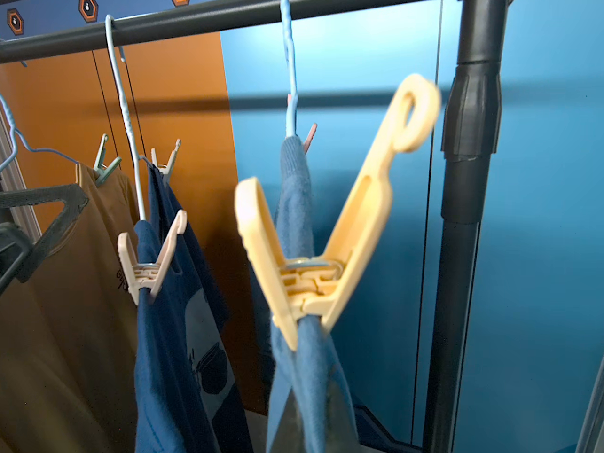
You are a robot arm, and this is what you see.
**How far does the camera sit from point (529, 221)?
A) 42.3 cm B) 120.7 cm C) 71.5 cm**
A

**How far does the camera sit from point (51, 141)?
A) 70.4 cm B) 33.4 cm**
A

**How far does the camera sit from point (232, 144)?
A) 110.5 cm B) 222.2 cm C) 55.0 cm D) 27.3 cm**
C

**How far does the camera sit from point (136, 79)?
A) 33.8 cm B) 166.3 cm C) 97.7 cm D) 57.4 cm**
D

**How far does the camera sit from point (261, 64)?
A) 93.0 cm B) 13.3 cm C) 48.6 cm D) 25.4 cm**
C

**How far does the camera sit from point (97, 191)?
A) 49.1 cm B) 91.2 cm C) 169.5 cm**
A

**If you measured straight from point (286, 16) to point (232, 144) with a ruler, what would you get?
A) 16.7 cm B) 35.7 cm**
B

